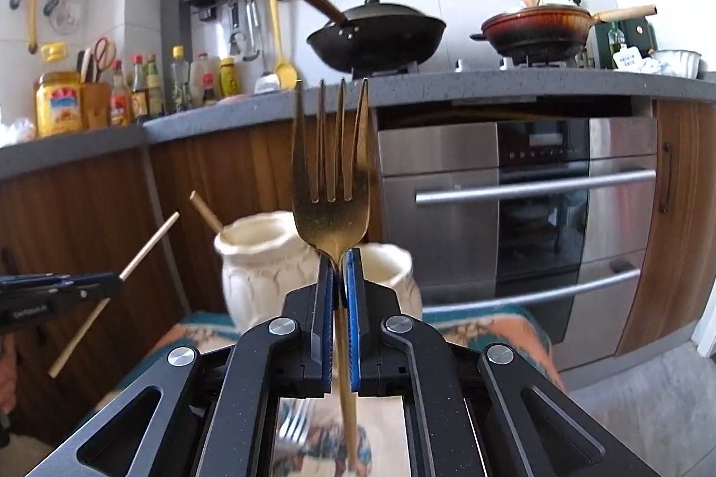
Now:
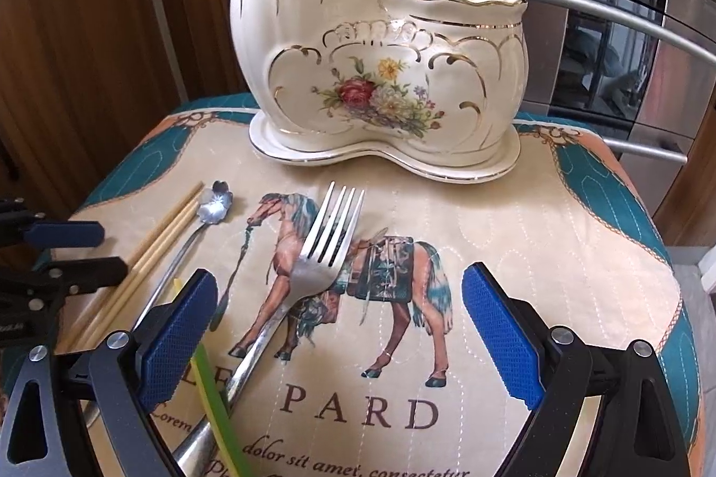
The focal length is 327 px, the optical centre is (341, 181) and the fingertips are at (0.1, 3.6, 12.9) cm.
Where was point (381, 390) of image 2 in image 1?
out of view
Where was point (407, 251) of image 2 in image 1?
[346, 432]
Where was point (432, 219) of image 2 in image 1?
[364, 410]
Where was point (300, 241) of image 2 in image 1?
[278, 427]
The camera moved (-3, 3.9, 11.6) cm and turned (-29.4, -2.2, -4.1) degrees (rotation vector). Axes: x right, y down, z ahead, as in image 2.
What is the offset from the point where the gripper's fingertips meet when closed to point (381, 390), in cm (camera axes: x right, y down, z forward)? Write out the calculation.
Same point in image 1: out of view, so can't triangulate
Depth ≈ 11.0 cm
Right of the camera ≈ 1.6 cm
Down from the camera ≈ 8.3 cm
Offset = (right, down, depth) - fingertips = (1.6, 8.3, 11.0) - (0.1, 3.6, 12.9) = (1.5, 4.7, -1.9) cm
Would the fingertips close on that exact spot? no
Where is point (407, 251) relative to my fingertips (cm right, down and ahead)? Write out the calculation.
Same point in image 1: (346, 432)
Lens distortion: too large to triangulate
Depth ≈ 16.2 cm
Right of the camera ≈ 3.4 cm
Down from the camera ≈ 3.6 cm
Offset = (right, down, depth) - fingertips = (3.4, 3.6, 16.2) - (0.1, 3.6, 12.9) = (3.3, 0.0, 3.3) cm
Would the fingertips close on that exact spot? no
